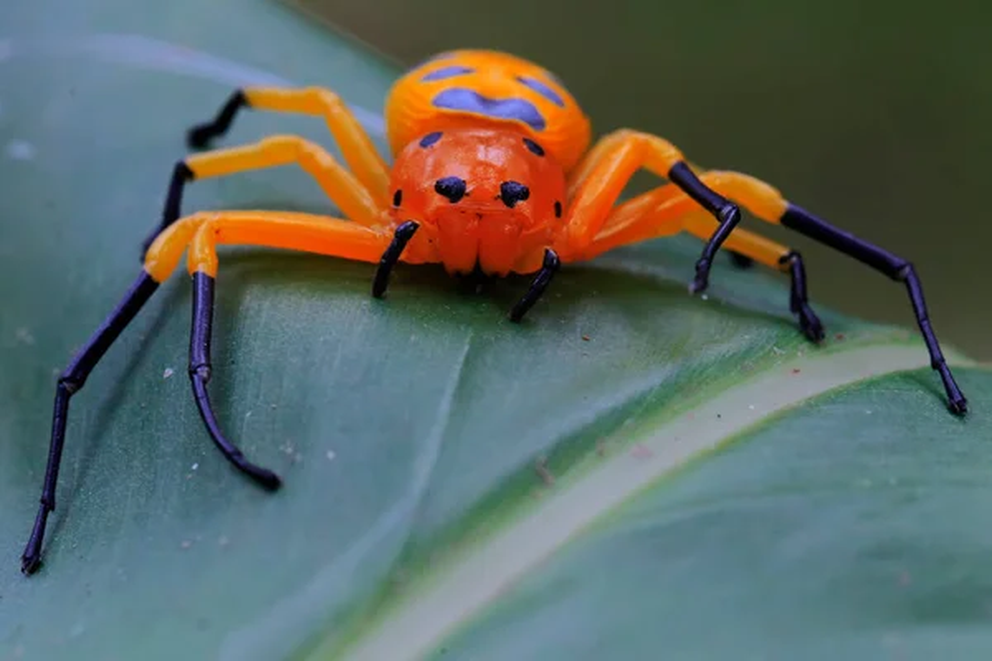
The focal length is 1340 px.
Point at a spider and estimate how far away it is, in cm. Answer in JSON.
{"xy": [458, 209], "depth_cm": 4.3}
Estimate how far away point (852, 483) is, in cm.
3.8
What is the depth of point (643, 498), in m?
0.038
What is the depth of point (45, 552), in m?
0.040
